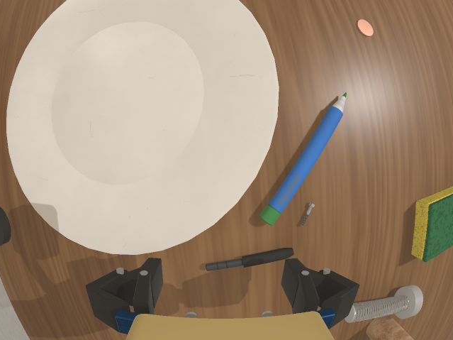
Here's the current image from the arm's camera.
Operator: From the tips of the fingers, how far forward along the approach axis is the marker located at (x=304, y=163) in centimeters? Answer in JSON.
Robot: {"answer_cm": 2.4}
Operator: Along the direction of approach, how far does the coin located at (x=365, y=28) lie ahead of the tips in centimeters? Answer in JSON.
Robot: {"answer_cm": 3.9}
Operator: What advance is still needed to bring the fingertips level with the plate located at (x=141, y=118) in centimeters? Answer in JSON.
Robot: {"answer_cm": 3.7}
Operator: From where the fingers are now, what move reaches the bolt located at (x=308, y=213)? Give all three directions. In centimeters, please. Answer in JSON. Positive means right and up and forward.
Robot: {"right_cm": 6.8, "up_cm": 3.3, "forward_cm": 3.0}
